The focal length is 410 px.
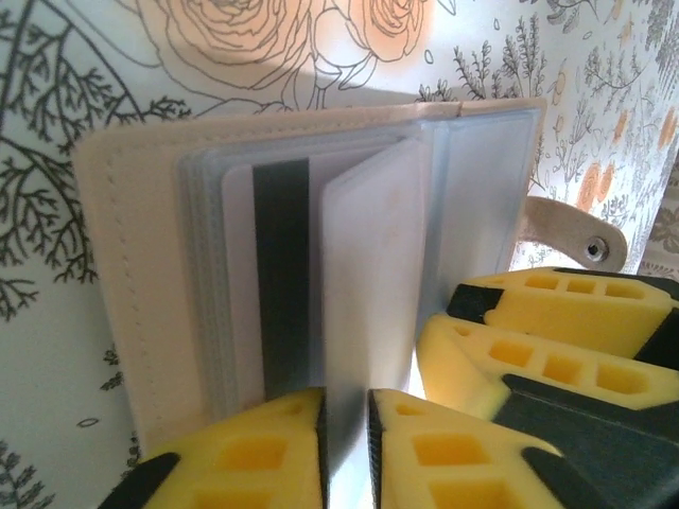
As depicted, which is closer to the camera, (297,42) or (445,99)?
(297,42)

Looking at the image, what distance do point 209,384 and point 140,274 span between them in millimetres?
26

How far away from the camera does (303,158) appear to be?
82mm

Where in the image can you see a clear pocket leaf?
(371, 287)

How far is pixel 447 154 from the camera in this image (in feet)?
0.396

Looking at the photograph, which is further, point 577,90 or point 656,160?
point 656,160

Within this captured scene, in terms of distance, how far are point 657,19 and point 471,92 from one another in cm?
22.7

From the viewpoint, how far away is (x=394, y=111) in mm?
107

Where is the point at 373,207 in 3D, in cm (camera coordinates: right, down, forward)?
(0.7, -1.1, 9.2)

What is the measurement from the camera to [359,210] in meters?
0.087

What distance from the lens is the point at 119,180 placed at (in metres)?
0.062

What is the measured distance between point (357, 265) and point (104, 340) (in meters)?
0.050

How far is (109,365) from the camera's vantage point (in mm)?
73

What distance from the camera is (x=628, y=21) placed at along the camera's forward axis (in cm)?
22.2

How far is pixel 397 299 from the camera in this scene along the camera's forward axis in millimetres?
112

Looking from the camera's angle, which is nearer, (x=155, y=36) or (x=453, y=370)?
(x=155, y=36)

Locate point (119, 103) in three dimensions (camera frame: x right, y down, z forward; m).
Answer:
(-0.034, -0.023, 0.062)

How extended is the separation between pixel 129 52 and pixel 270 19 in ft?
0.088
